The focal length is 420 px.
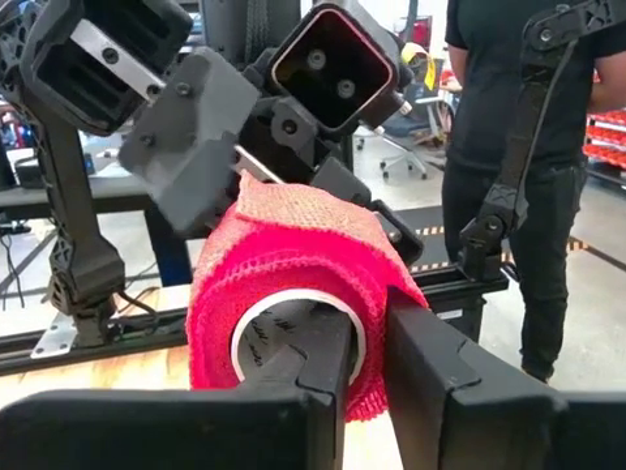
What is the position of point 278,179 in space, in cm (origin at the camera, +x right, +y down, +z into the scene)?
(-1.5, -2.5, 18.9)

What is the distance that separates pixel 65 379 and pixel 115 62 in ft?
1.801

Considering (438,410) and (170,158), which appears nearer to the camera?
(438,410)

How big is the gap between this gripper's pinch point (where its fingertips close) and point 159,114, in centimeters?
10.7

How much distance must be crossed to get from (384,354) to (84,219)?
0.532 metres

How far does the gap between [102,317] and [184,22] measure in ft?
1.752

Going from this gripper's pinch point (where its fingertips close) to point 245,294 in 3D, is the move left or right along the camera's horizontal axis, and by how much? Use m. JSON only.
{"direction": "left", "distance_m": 0.027}

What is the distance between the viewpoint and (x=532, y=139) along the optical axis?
22.19 inches

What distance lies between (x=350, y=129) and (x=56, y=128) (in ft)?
1.323

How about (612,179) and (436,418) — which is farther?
(612,179)

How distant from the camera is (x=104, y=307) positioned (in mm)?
603

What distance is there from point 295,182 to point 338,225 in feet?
0.331

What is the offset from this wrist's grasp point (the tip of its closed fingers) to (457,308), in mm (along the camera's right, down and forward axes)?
(224, 101, 577)

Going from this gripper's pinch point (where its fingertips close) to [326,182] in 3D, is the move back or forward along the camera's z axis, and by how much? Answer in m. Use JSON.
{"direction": "forward", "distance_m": 0.072}

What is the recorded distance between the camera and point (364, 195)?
0.184m

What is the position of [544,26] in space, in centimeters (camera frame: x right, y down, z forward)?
(26.0, -23.4, 46.6)

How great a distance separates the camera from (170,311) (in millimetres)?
666

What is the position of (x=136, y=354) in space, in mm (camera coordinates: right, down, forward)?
(-256, 173, 614)

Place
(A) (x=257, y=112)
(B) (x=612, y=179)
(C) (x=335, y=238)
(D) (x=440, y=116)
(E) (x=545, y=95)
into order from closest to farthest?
(C) (x=335, y=238), (A) (x=257, y=112), (E) (x=545, y=95), (B) (x=612, y=179), (D) (x=440, y=116)

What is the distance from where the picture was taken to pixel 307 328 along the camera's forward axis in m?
0.081

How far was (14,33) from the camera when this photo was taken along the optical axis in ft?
1.215

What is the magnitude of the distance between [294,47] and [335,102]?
0.030m

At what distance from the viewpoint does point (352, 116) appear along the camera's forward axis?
0.202 metres

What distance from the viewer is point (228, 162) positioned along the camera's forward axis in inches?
6.09

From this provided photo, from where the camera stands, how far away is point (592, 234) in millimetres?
2899

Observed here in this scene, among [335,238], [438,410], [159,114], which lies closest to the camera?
[438,410]

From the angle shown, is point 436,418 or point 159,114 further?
point 159,114
